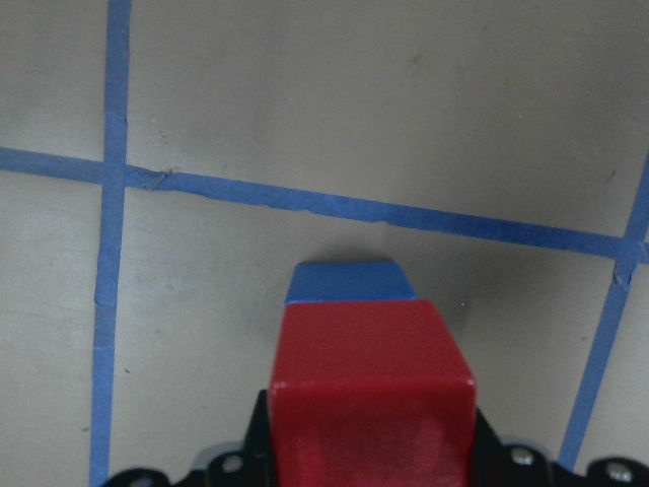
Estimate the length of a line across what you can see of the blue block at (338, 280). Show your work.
True size ≈ 4.8 cm
Edges: (290, 283), (407, 278)
Size in the image = √((407 − 290)² + (283 − 278)²) = 117 px
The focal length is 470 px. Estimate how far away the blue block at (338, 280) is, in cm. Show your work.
Distance from the camera = focal length × true size ÷ size in the image = 470 × 4.8 ÷ 117 = 19.3 cm
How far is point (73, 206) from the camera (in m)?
0.213
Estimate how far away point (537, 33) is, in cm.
19.6
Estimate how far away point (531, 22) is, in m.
0.195
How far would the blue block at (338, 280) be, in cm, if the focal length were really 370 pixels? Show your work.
Distance from the camera = focal length × true size ÷ size in the image = 370 × 4.8 ÷ 117 = 15.2 cm
